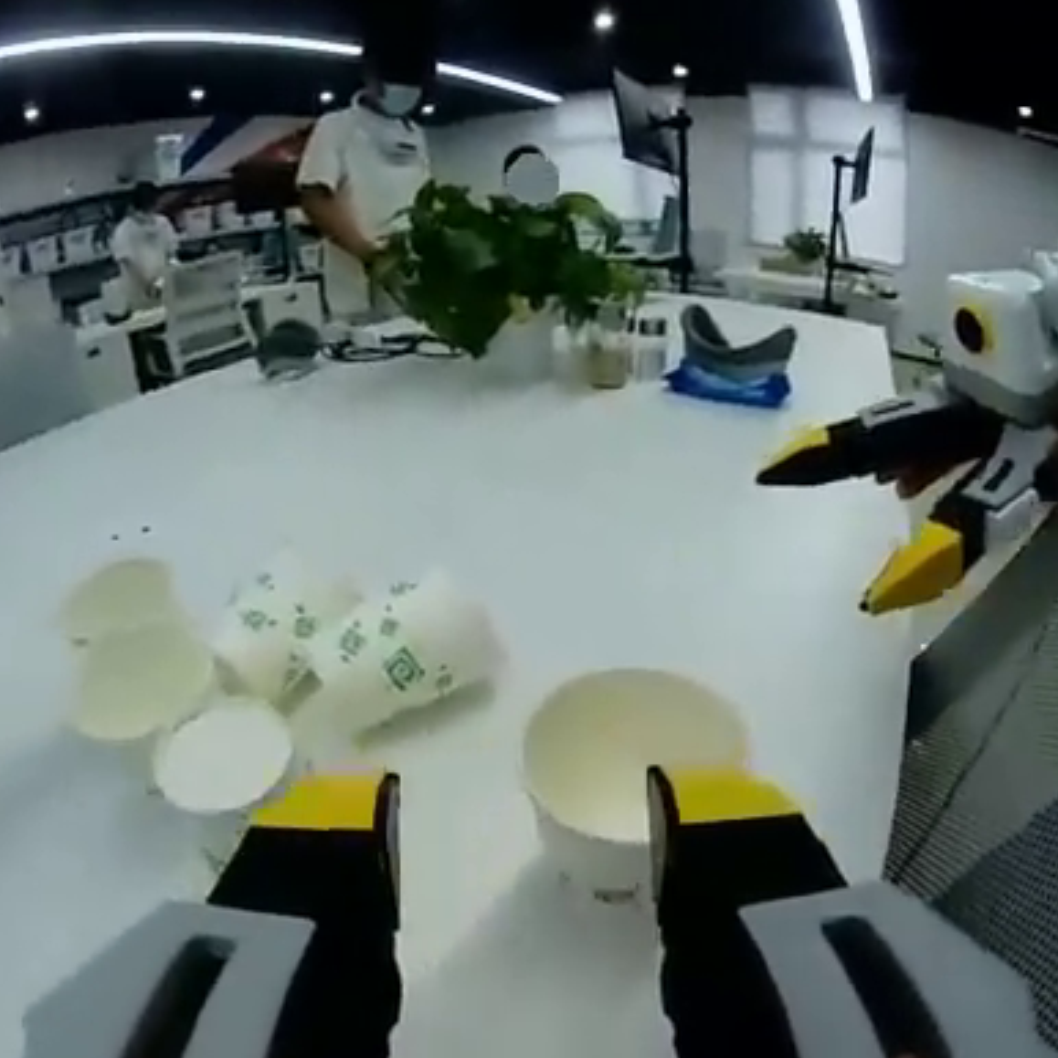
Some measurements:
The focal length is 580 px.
1. teleop here, will the paper cup seen at (415, 645) fit between the pads at 0.02 m open?
No
2. Which one's further back, the paper cup seen at (415, 645) or the potted plant seen at (470, 267)?
potted plant
3. Please estimate how far the paper cup seen at (415, 645) lies from the potted plant seen at (470, 267). In m, please. Just the number.
0.565
